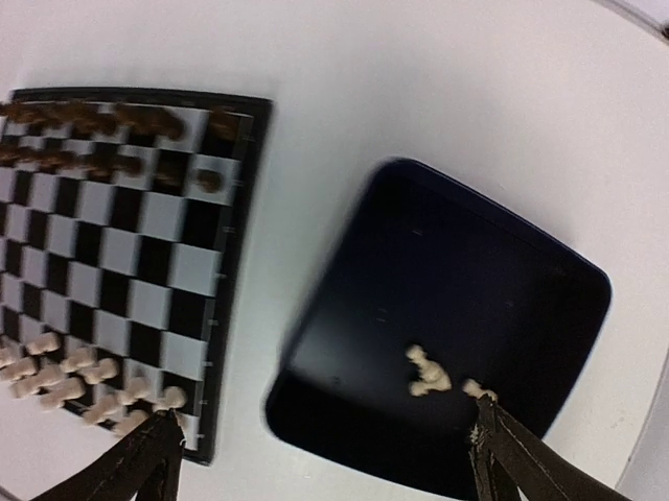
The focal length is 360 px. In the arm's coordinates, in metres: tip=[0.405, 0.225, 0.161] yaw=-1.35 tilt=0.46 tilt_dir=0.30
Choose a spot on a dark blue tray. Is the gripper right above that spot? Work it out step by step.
Dark blue tray: pixel (450, 261)
Going straight down, the gripper lands at: (334, 323)
Offset right in the image: about 0.084 m
Offset up in the image: about 0.043 m
Image right, in the arm's axes = (cos(yaw), sin(yaw)) = (cos(-1.35), sin(-1.35)) = (0.219, -0.976)
Image up, in the arm's axes = (-sin(yaw), cos(yaw)) = (0.976, 0.219)
Move = offset right * image right + offset up * image up = 0.084 * (0.219, -0.976) + 0.043 * (0.976, 0.219) = (0.060, -0.073) m
Target = tip + move = (0.405, 0.225) + (0.060, -0.073) = (0.465, 0.152) m
Length of the move = sqrt(0.060^2 + (-0.073)^2) = 0.094 m
Lined up (within 0.02 m)? 0.094 >= 0.02, so no
